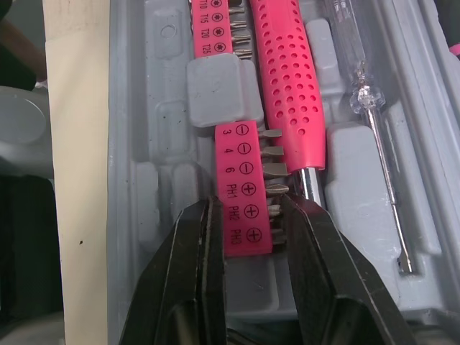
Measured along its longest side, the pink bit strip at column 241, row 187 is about 5 cm.
